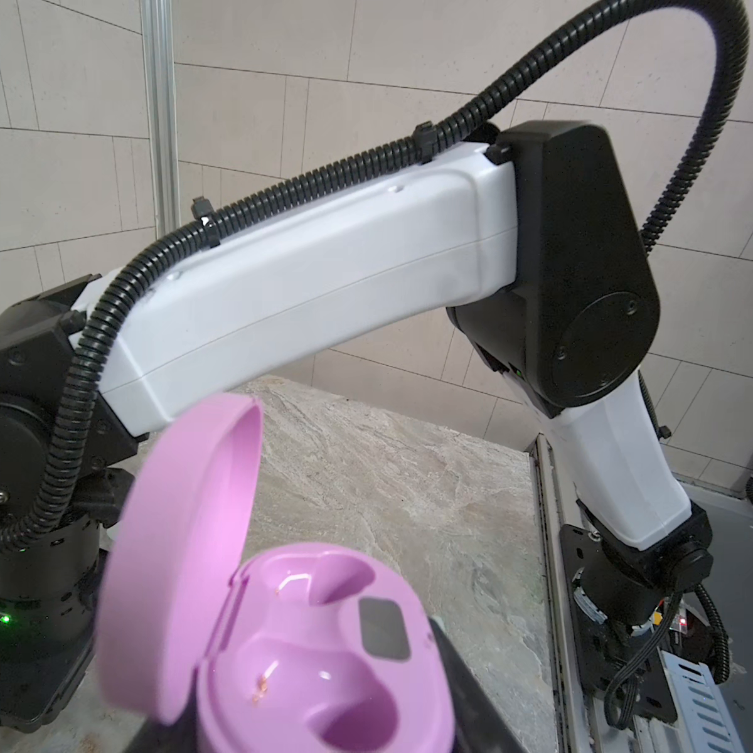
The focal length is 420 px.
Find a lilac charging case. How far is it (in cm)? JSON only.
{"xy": [311, 665], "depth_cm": 6.9}
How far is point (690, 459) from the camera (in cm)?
64.6
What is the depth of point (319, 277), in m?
0.156
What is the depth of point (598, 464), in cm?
27.3
